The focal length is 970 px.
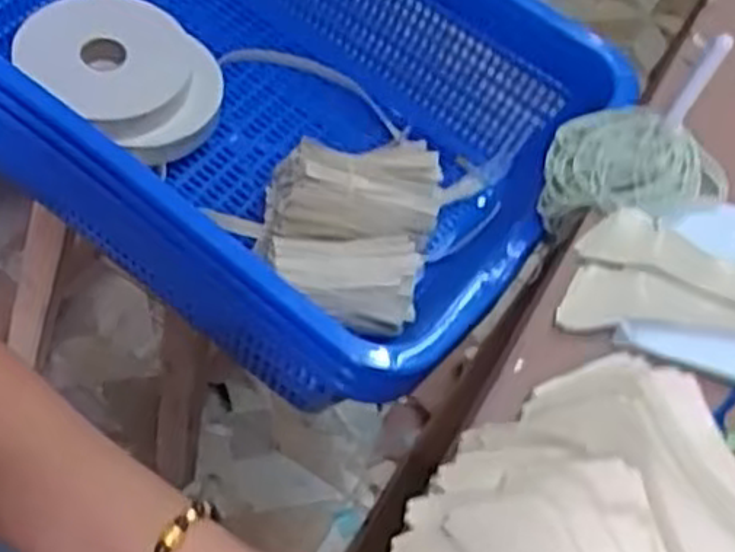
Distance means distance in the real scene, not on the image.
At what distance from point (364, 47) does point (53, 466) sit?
2.212ft

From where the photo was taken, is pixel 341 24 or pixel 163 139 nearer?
pixel 163 139

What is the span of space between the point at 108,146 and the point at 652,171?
362 millimetres

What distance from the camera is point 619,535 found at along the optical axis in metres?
0.477

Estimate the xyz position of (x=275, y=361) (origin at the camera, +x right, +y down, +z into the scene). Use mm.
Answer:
(-73, 67, 752)

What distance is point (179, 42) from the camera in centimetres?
86.7

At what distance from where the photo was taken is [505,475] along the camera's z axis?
500 mm

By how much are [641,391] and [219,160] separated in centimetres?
48.1

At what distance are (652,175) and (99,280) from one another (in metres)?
0.791

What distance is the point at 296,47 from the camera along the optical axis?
0.971 metres

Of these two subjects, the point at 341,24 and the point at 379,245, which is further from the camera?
the point at 341,24

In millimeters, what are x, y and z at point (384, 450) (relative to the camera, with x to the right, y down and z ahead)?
(19, 228, 1276)

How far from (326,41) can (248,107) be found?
0.111m

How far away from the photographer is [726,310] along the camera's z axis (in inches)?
24.43

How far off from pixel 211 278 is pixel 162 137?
204 millimetres

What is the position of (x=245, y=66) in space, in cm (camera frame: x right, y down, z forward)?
(-12.0, -20.1, 93.6)

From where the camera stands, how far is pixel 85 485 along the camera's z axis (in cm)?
36.6

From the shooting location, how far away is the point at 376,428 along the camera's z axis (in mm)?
1287

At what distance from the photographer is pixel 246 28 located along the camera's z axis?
3.208ft

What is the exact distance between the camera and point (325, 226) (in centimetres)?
80.2
